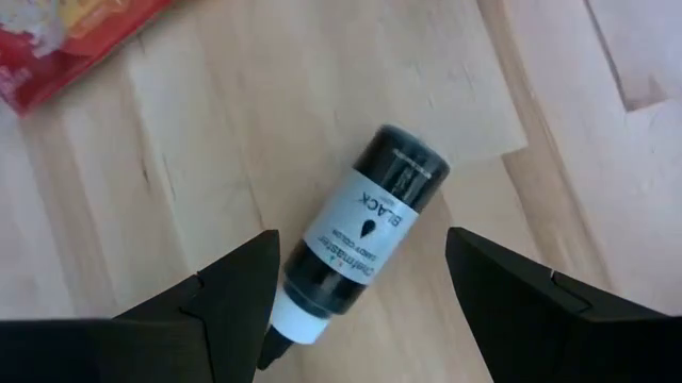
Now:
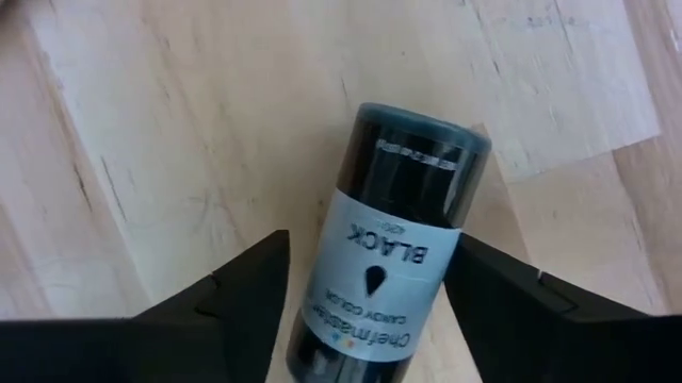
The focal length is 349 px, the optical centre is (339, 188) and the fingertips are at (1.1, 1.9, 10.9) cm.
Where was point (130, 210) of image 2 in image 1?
[179, 192]
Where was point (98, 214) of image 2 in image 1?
[155, 194]
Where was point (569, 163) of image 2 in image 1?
[476, 162]
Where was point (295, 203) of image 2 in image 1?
[299, 187]
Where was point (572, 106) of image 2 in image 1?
[476, 127]
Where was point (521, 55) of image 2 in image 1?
[445, 96]
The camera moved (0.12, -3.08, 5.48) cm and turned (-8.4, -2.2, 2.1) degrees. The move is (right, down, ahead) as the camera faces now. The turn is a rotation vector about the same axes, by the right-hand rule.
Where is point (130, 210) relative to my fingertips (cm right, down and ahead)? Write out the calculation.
Match in image 1: (179, 192)
Lens distortion: small
Without the rotation = (179, 192) rotated by (8.4, 2.2, -2.1) degrees = (193, 147)
Shift in x = 193 - 130 = 63 px
Pixels from centre = 193 - 339 = -146 px
Depth = (focal length * move right - pixels from centre * move ahead) / shift = (349 * 0.12 - (-146) * 5.48) / 63 = (41.88 - (-800.08)) / 63 = 841.96 / 63 = 13.4 cm
Right of the camera = (x - centre x) * depth / focal length = (130 - 339) * 13.4 / 349 = -8.0 cm
Down from the camera = (y - centre y) * depth / focal length = (210 - 188) * 13.4 / 349 = 0.8 cm
From the fingertips = (right, down, depth) - fingertips = (-8.0, 0.8, 13.4) - (1.1, 1.9, 10.9) = (-9.1, -1.1, 2.5) cm
Between the fingers? no
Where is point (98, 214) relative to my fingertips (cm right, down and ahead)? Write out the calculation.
Match in image 1: (155, 194)
Lens distortion: small
Without the rotation = (155, 194) rotated by (8.4, 2.2, -2.1) degrees = (170, 149)
Shift in x = 170 - 98 = 72 px
Pixels from centre = 170 - 339 = -169 px
Depth = (focal length * move right - pixels from centre * move ahead) / shift = (349 * 0.12 - (-169) * 5.48) / 72 = (41.88 - (-926.12)) / 72 = 968 / 72 = 13.4 cm
Right of the camera = (x - centre x) * depth / focal length = (98 - 339) * 13.4 / 349 = -9.3 cm
Down from the camera = (y - centre y) * depth / focal length = (214 - 188) * 13.4 / 349 = 1.0 cm
From the fingertips = (right, down, depth) - fingertips = (-9.3, 1.0, 13.4) - (1.1, 1.9, 10.9) = (-10.4, -0.9, 2.5) cm
Between the fingers? no
